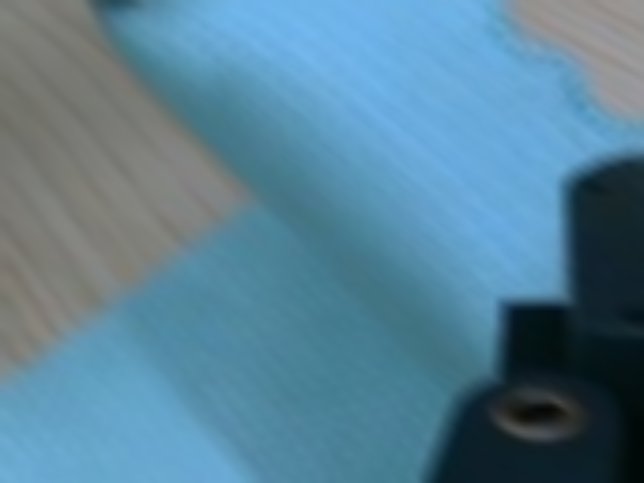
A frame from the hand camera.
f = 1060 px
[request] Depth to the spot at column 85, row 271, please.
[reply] 9.3 in
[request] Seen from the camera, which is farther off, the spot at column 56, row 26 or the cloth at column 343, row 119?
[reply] The spot at column 56, row 26
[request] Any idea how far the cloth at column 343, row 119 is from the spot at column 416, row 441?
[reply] 2.9 in
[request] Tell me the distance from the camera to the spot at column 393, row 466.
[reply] 7.3 in
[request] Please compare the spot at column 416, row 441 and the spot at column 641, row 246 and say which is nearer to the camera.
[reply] The spot at column 641, row 246
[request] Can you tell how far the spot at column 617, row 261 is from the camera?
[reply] 3.3 in
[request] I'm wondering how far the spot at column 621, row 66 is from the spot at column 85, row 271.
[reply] 4.8 in
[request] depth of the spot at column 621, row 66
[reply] 8.9 in
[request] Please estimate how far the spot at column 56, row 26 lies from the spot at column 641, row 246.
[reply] 9.2 in
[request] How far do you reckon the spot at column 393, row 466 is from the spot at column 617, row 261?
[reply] 4.2 in
